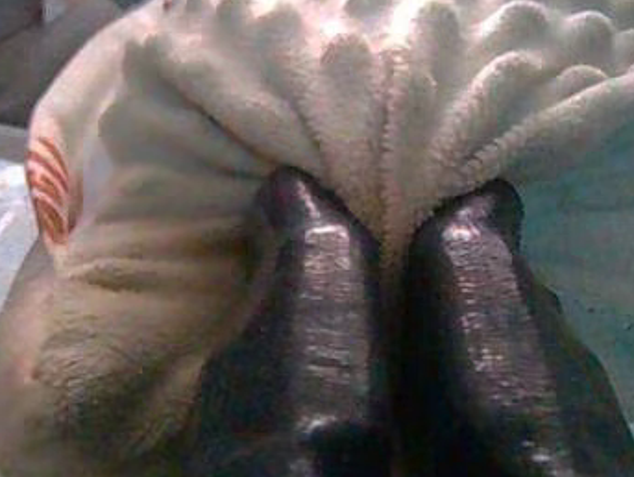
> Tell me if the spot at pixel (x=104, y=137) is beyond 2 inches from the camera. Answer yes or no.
yes
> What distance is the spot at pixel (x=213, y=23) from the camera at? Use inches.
4.5 inches
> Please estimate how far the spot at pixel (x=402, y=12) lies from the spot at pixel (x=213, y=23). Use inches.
1.2 inches
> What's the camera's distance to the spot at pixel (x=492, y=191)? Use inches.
3.5 inches
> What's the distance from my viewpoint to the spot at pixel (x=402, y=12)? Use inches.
4.5 inches
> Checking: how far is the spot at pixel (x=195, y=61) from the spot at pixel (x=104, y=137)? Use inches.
0.8 inches
